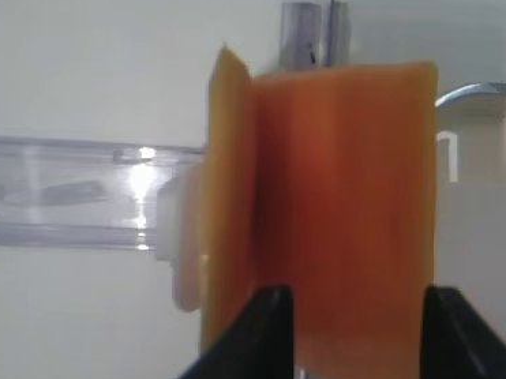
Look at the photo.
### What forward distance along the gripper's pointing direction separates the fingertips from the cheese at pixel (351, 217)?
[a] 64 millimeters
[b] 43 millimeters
b

